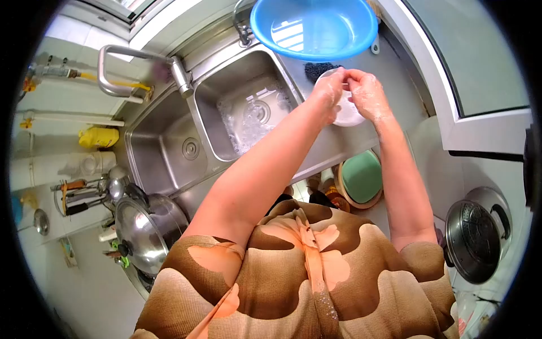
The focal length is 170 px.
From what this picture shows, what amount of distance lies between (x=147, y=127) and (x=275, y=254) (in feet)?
3.730

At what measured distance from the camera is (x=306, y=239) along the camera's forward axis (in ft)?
0.758

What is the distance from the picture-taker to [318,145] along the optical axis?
516mm

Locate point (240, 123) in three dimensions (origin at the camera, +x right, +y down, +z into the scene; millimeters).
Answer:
(-137, -175, 657)

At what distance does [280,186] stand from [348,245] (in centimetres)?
12.6

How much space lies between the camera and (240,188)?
20.3 centimetres

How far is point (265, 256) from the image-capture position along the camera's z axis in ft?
0.594

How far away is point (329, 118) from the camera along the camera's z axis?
271 millimetres

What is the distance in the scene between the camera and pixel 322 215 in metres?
0.297

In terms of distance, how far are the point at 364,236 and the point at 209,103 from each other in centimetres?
63.3

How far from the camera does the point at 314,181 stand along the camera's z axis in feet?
3.985

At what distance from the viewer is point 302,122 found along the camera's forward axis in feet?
0.764

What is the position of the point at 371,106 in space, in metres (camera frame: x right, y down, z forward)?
(0.154, -0.099, 0.235)

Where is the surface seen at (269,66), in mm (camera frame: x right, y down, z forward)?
(-21, -396, 600)

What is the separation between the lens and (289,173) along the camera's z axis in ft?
0.783
